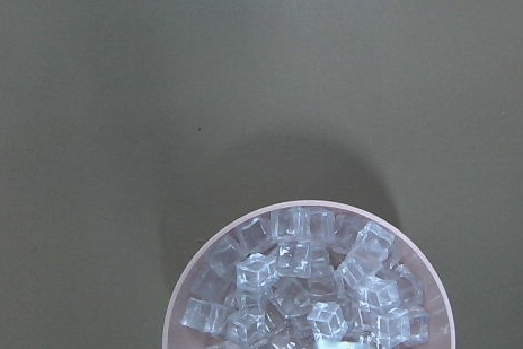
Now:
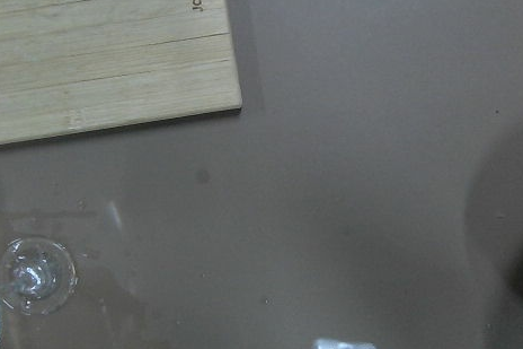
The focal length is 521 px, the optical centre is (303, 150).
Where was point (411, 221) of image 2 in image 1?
[103, 242]
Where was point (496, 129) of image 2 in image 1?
[196, 147]
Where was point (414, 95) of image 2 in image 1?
[108, 107]
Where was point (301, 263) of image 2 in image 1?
out of view
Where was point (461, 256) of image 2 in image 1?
[155, 282]
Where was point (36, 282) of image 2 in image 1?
out of view
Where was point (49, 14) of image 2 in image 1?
out of view
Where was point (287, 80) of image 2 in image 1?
out of view
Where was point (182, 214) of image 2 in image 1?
out of view
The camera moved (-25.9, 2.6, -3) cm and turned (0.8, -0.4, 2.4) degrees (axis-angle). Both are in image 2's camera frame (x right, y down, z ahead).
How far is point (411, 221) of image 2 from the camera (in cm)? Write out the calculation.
In image 1: (103, 242)
Lens distortion: small
Without the rotation = (103, 242) rotated by (-0.8, 0.4, -2.4) degrees = (111, 257)
Disparity in x = 111 - 411 = -300 px
Pixels from centre = 111 - 303 = -192 px
Depth = (focal length * move right - pixels from centre * move ahead) / disparity = (521 * (-25.9) - (-192) * (-3)) / (-300) = (-13493.9 - 576) / (-300) = -14069.9 / (-300) = 46.9 cm
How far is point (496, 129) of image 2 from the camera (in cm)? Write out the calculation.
In image 1: (196, 147)
Lens distortion: small
Without the rotation = (196, 147) rotated by (-0.8, 0.4, -2.4) degrees = (200, 159)
Disparity in x = 200 - 496 = -296 px
Pixels from centre = 200 - 303 = -103 px
Depth = (focal length * move right - pixels from centre * move ahead) / disparity = (521 * (-25.9) - (-103) * (-3)) / (-296) = (-13493.9 - 309) / (-296) = -13802.9 / (-296) = 46.6 cm
